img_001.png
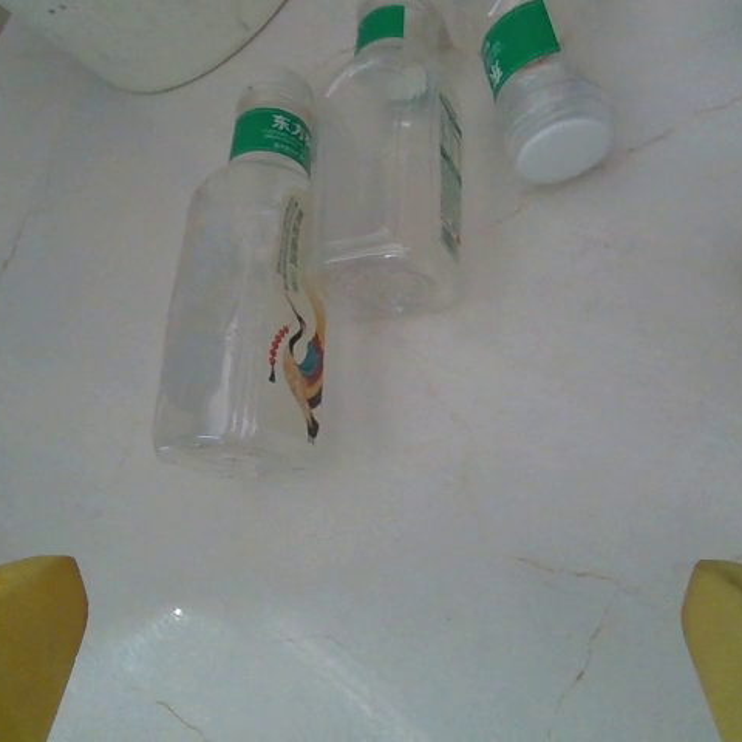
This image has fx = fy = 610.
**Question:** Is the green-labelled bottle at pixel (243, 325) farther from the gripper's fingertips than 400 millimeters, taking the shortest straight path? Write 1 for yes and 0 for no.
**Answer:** 0

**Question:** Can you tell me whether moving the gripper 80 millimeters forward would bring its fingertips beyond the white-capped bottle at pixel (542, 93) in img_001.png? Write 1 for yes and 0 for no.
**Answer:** 0

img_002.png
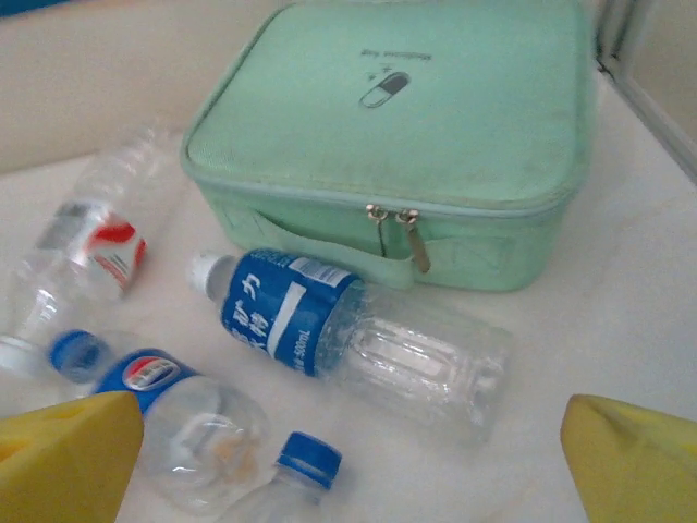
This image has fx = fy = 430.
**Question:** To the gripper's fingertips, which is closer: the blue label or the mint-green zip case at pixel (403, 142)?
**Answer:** The blue label

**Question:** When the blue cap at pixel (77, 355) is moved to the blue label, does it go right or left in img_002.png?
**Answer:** Right

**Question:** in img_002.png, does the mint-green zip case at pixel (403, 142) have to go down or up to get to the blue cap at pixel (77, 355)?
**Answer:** Down

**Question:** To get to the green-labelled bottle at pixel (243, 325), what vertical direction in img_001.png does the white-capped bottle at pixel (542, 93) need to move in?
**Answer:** Down

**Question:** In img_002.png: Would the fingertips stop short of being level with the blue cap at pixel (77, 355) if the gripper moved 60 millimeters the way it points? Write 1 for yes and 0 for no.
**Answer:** 1

